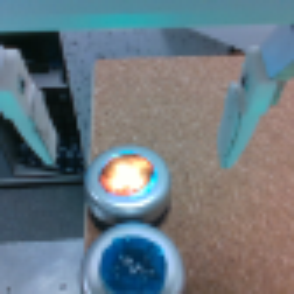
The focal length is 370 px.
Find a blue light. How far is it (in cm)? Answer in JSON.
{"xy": [134, 267], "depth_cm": 22.7}
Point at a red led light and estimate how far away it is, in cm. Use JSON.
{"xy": [127, 176], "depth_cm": 27.9}
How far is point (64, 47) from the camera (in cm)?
102.4
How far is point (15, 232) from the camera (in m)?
1.571
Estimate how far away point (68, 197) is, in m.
1.688
